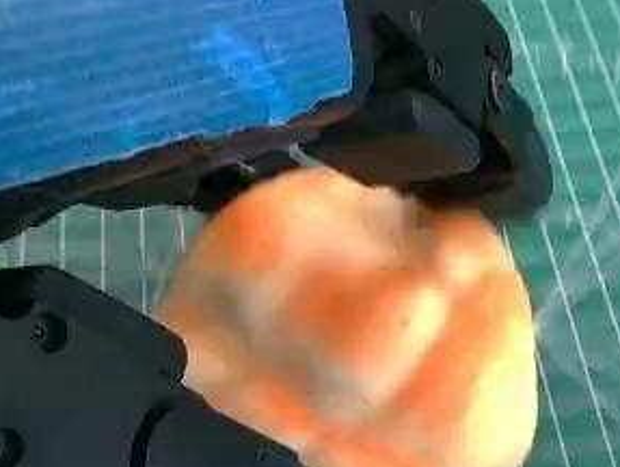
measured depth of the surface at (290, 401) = 0.15 m
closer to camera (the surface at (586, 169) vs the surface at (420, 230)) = the surface at (420, 230)
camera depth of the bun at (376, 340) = 0.14 m
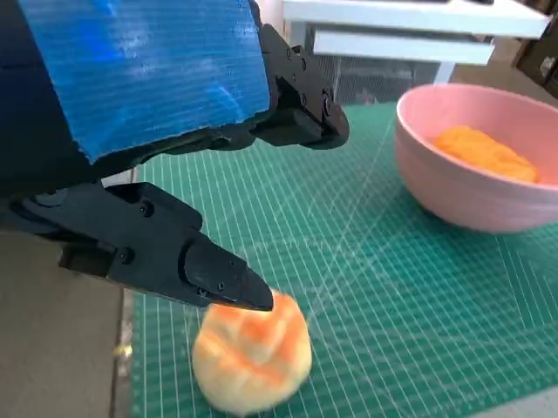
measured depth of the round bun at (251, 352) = 0.20 m
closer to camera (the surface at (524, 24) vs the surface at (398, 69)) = the surface at (524, 24)
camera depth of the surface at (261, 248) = 0.31 m
